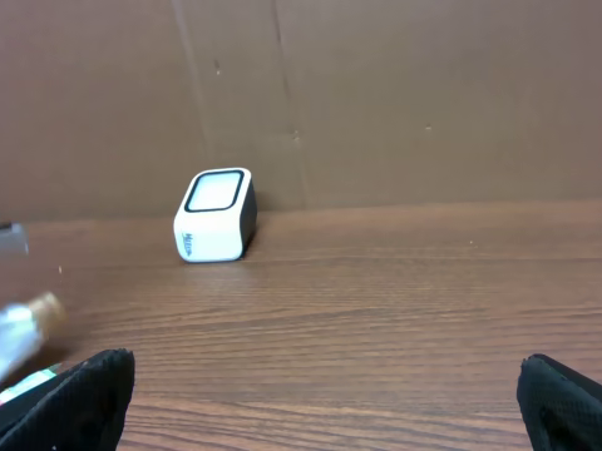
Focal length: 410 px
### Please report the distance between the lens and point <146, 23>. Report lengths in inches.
23.5 in

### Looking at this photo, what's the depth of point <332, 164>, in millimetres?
625 mm

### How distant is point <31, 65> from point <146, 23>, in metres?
0.221 m

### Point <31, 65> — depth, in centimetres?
67.0 cm

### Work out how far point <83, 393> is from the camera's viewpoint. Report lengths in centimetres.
8.0 cm

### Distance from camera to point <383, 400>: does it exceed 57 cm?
no

